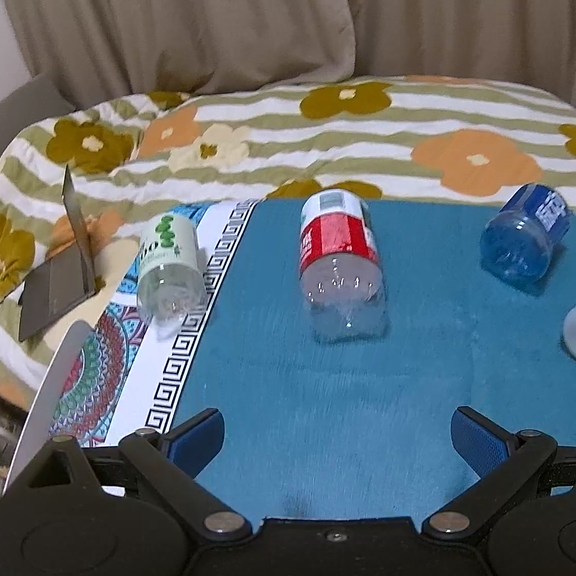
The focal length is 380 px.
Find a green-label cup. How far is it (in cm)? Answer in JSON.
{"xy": [169, 266], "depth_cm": 29.0}
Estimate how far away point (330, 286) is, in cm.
27.9
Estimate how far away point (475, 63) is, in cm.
106.8
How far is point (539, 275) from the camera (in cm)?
28.7
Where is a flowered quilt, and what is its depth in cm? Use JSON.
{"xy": [345, 125], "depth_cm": 85.8}
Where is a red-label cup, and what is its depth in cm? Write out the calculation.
Pixel: (340, 268)
Edge pixels: (299, 272), (378, 259)
Apparent size = √((378 − 299)² + (272 − 259)²) = 80 px
Physical size ≈ 5.9 cm
Distance = focal length × physical size / apparent size = 380 × 5.9 / 80 = 28.0 cm
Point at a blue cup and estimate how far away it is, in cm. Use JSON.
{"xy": [524, 240], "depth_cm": 27.7}
